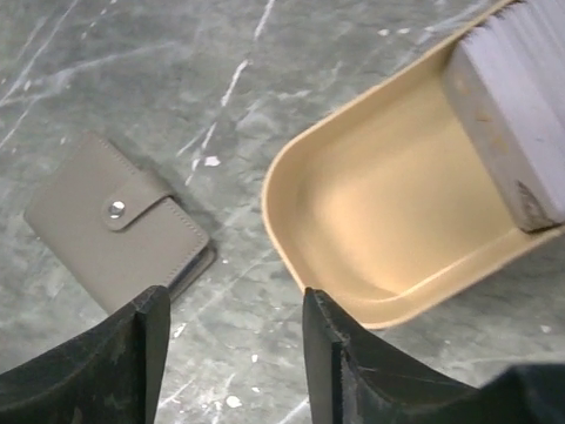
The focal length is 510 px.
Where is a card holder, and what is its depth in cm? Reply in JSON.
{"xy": [105, 214], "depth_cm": 30.0}
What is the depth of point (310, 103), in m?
0.29
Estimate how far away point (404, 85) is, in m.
0.25
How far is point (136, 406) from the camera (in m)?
0.12
